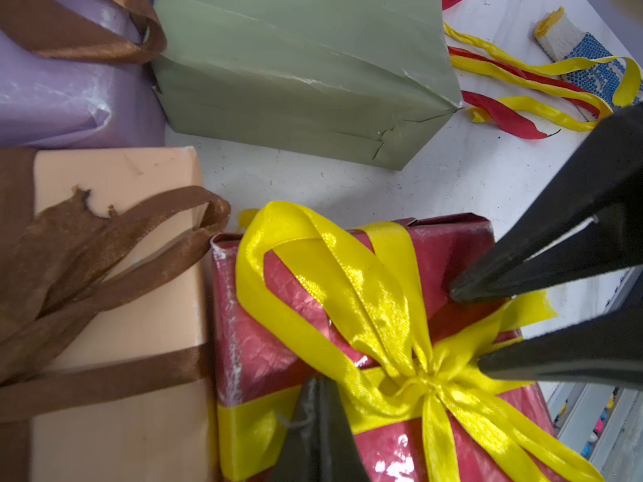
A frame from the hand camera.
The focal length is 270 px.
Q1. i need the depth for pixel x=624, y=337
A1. Estimated at 2.8 in.

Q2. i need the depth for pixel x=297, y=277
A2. Estimated at 4.0 in.

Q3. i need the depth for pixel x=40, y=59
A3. Estimated at 3.8 in.

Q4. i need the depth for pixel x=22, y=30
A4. Estimated at 3.6 in.

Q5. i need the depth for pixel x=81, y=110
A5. Estimated at 3.9 in.

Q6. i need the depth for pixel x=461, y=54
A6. Estimated at 10.7 in.

